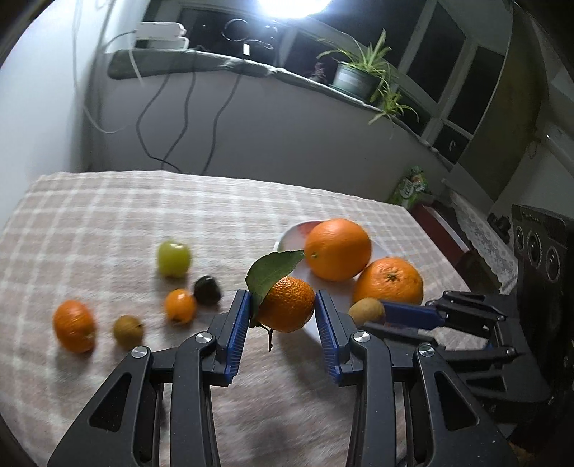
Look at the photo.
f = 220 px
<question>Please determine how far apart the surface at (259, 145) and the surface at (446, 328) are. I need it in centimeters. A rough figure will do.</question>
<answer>Around 62 cm.</answer>
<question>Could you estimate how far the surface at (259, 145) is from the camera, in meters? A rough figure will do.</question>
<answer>It's about 0.59 m away.</answer>
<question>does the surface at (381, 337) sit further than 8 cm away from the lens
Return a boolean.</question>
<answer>true</answer>
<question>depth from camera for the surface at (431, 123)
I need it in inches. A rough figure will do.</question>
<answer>The depth is 62 in.</answer>
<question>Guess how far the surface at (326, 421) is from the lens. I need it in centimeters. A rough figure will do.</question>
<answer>Close to 13 cm.</answer>
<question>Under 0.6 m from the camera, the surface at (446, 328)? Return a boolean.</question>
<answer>true</answer>
